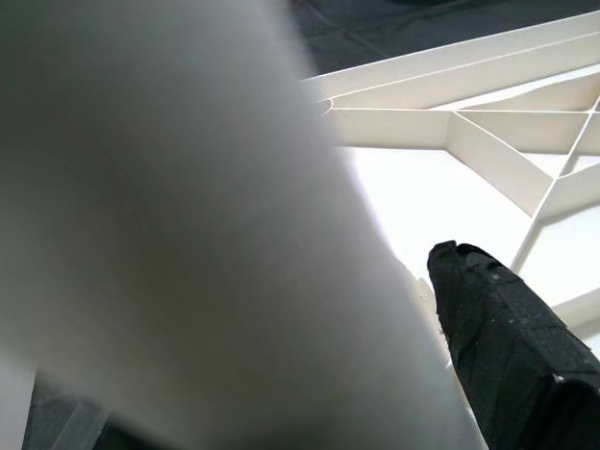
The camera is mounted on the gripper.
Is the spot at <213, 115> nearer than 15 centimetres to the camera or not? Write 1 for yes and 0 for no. 1
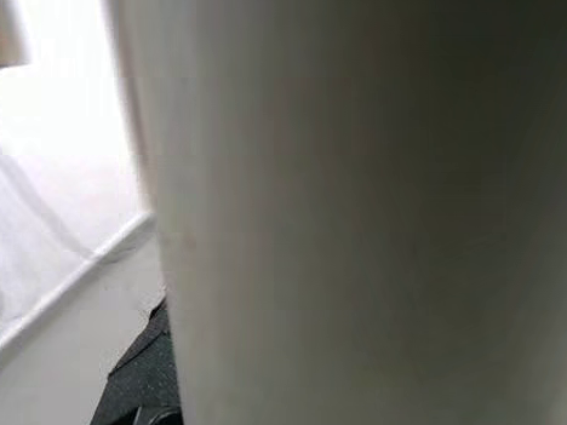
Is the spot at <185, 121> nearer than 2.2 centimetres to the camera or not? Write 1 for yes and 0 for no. 0
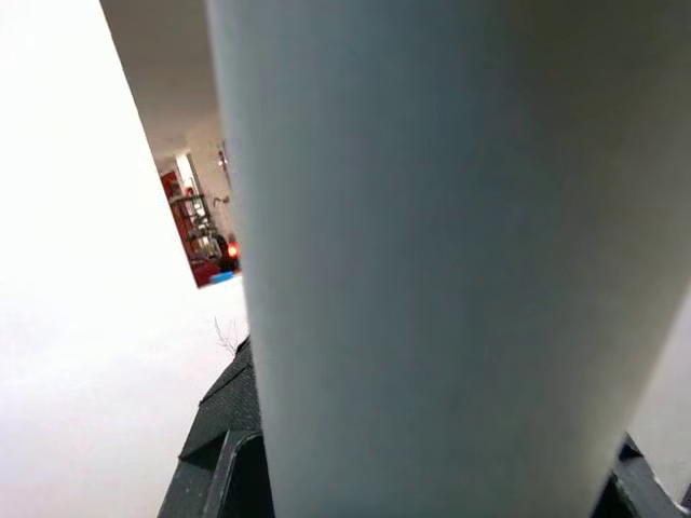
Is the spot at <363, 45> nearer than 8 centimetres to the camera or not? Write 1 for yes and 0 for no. 1
